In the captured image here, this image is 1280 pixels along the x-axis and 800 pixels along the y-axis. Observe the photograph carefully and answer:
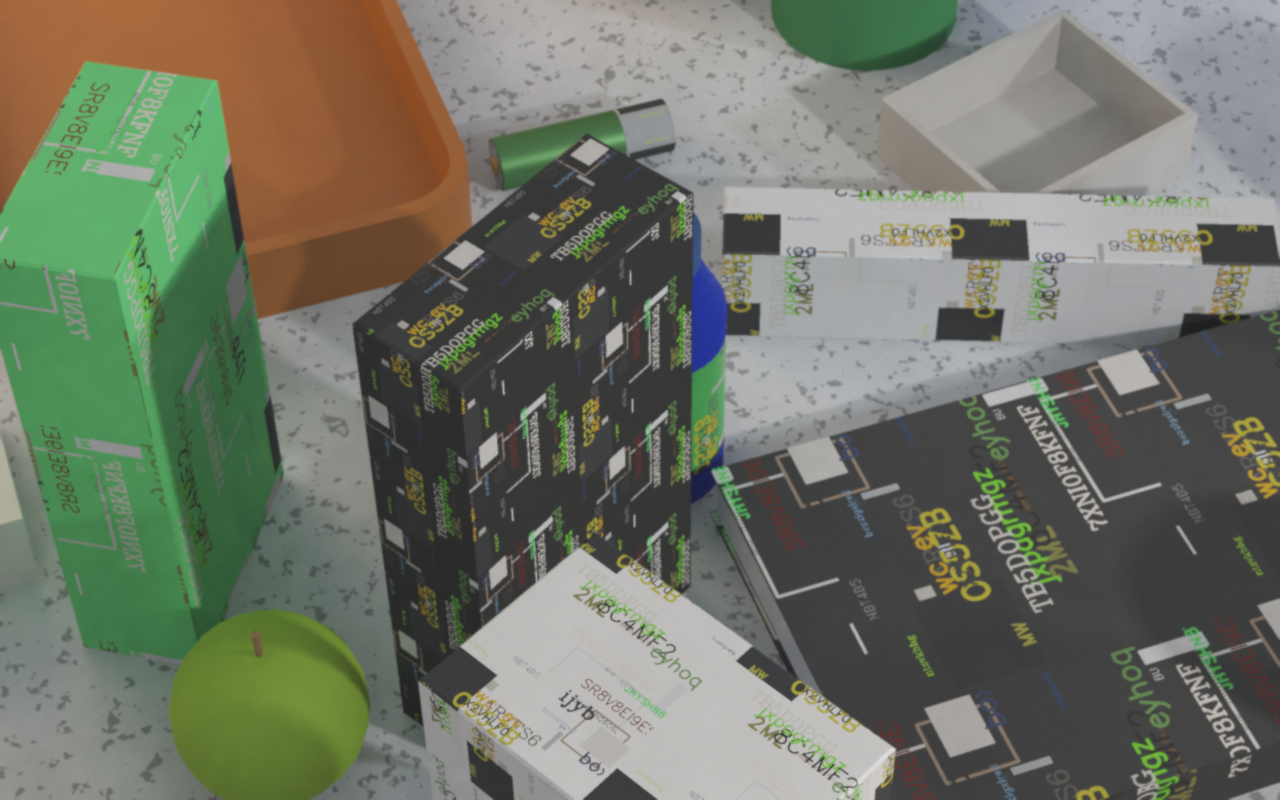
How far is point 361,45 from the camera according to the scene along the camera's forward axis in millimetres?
1065

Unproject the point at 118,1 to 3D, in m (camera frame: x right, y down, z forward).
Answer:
(-0.216, -0.165, 1.085)

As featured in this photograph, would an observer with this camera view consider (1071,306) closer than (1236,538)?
No

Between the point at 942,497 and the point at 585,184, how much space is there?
0.650ft

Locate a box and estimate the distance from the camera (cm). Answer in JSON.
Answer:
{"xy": [994, 265], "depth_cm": 92.5}

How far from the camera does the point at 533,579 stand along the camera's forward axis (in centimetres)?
78.2

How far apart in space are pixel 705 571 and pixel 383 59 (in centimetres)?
29.1

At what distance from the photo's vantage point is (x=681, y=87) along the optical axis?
105.0 centimetres

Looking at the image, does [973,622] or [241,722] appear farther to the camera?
[973,622]

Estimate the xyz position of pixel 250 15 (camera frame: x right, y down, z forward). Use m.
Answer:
(-0.161, -0.159, 1.078)

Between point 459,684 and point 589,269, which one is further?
point 589,269

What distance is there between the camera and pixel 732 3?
1.08 meters

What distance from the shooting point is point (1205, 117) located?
1.03m

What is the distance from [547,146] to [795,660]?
25.0 cm

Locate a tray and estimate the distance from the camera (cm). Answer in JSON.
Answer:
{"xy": [1038, 120], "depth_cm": 103.0}

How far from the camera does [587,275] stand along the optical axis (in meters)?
0.72

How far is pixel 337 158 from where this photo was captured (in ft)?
3.35

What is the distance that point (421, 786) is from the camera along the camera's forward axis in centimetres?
82.8

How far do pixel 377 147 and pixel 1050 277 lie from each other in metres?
0.27
